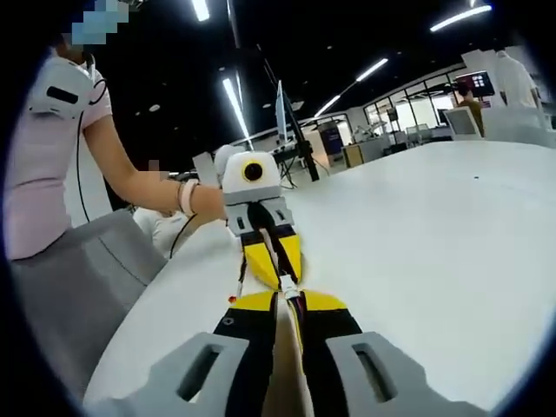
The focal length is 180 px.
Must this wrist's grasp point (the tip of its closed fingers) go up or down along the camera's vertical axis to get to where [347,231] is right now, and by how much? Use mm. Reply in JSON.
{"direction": "up", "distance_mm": 31}

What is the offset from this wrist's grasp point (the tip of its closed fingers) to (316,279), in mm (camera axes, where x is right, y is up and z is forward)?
(17, -4, 24)

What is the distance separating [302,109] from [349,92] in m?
1.536

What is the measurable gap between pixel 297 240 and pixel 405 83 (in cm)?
628.5

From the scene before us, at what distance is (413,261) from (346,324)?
94 millimetres

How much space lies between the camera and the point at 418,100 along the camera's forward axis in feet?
11.365

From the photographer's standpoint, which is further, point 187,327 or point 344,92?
point 344,92

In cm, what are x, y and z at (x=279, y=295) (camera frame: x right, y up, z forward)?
(-0.5, -7.1, 14.4)

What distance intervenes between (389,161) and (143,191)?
72.4 centimetres

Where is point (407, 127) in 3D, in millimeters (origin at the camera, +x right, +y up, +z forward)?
(3437, 2368, 3922)

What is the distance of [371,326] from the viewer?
86 mm

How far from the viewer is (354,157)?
4316mm

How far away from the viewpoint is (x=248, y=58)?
1957 millimetres

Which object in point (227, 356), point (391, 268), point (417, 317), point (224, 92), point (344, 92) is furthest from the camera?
point (344, 92)

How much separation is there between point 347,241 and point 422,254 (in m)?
0.085

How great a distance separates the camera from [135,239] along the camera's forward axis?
0.293m

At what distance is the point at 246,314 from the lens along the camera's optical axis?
79 millimetres

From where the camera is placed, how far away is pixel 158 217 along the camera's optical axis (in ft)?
2.149

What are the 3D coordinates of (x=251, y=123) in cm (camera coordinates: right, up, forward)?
(-95.3, 251.8, 479.2)

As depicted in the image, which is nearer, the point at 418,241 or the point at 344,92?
the point at 418,241

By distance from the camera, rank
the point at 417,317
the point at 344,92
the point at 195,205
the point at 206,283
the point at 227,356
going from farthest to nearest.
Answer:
the point at 344,92 > the point at 195,205 > the point at 206,283 > the point at 417,317 > the point at 227,356

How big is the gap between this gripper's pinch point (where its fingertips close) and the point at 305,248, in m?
0.088

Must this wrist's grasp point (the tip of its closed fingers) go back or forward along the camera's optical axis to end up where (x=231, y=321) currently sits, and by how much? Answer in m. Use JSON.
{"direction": "back", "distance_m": 0.057}

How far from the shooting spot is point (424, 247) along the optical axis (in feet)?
0.414

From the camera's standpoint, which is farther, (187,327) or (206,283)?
(206,283)

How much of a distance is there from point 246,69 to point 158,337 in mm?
3237

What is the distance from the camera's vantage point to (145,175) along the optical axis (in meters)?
0.297
